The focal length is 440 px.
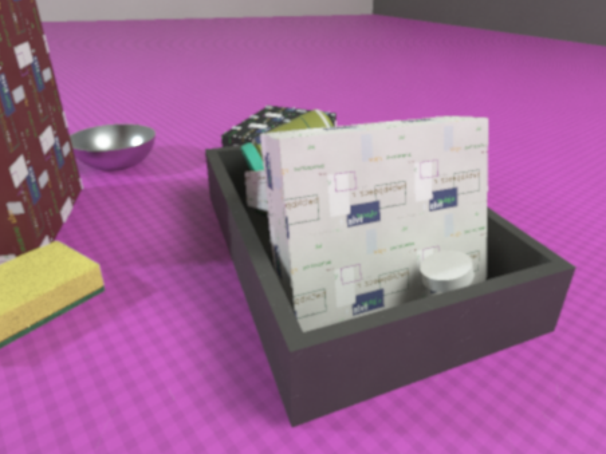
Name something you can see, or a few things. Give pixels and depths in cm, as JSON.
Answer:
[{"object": "bowl", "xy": [113, 139], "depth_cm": 77.4}, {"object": "sponge", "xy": [11, 300], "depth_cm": 40.9}, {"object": "cap", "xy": [447, 271], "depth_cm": 37.9}, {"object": "box", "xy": [373, 210], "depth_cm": 37.8}]

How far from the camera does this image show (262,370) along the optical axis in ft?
1.24

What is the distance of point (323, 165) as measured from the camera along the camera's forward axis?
0.35 m

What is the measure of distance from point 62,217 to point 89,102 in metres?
0.58

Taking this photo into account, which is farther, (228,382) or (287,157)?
(228,382)

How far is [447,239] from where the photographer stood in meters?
0.41

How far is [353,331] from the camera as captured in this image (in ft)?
1.01

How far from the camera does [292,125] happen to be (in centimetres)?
55.2

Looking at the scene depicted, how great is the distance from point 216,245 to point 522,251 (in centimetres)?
33.7

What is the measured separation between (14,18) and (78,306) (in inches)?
12.01

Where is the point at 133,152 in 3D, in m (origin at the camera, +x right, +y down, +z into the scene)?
(-0.251, -0.114, 0.689)

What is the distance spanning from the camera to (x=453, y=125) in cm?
38.2

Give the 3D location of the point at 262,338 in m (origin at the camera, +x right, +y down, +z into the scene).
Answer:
(-0.033, 0.095, 0.394)

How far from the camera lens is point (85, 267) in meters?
0.45

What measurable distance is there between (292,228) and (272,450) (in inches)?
6.21

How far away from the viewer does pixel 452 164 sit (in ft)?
1.28
